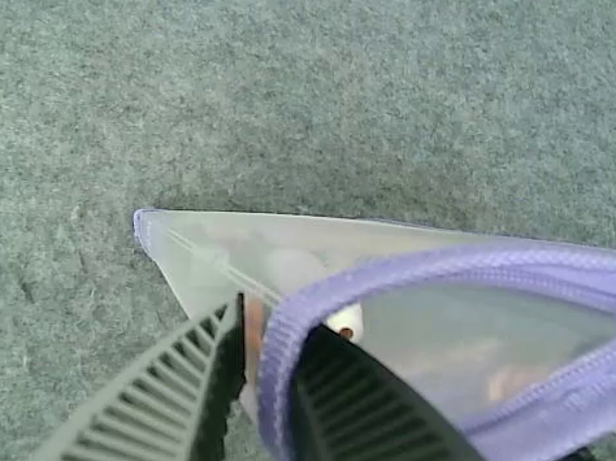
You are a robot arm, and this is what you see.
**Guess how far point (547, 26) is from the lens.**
43.5 cm from the camera.

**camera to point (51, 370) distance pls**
Roughly 27.1 cm.

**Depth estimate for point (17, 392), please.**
Estimated at 26.4 cm.

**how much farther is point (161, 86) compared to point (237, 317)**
Roughly 19.7 cm.

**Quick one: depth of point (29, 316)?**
Depth: 27.2 cm.

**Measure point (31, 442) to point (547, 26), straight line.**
Roughly 42.3 cm.

